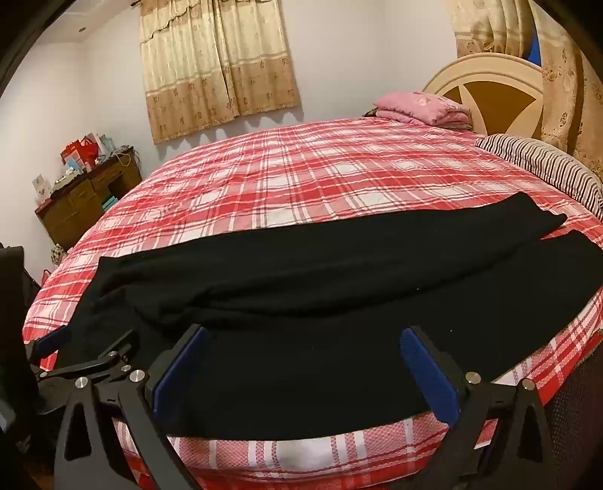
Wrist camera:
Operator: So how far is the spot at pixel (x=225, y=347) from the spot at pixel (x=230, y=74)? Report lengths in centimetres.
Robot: About 237.9 centimetres
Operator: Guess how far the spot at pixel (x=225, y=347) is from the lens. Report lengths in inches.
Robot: About 8.3 inches
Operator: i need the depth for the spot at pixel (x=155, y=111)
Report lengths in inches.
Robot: About 63.5 inches
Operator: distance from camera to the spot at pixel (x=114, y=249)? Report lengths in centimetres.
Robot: About 39.6 centimetres
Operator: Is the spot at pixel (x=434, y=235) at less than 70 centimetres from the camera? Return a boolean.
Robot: True
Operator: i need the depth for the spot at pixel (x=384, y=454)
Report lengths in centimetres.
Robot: About 12.4 centimetres
